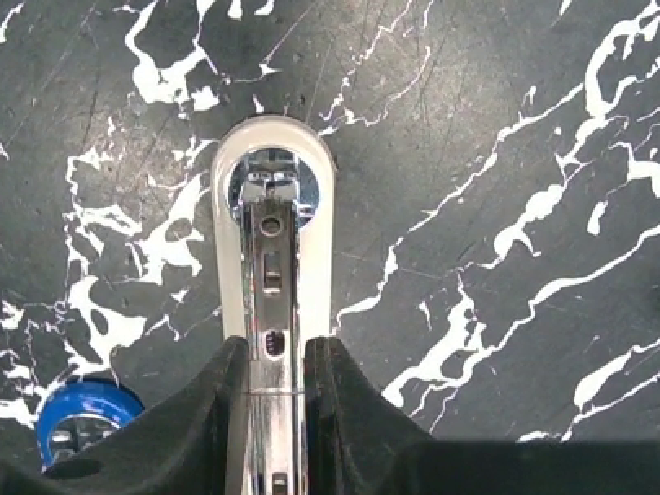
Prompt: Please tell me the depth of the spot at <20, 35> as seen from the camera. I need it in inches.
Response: 6.9 inches

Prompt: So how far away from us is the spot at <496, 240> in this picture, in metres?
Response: 0.210 metres

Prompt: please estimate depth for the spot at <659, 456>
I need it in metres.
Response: 0.034 metres

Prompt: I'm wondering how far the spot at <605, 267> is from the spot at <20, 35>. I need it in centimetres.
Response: 19.4 centimetres

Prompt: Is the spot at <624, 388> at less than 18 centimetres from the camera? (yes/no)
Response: No

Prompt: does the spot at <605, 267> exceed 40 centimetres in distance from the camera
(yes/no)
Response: No

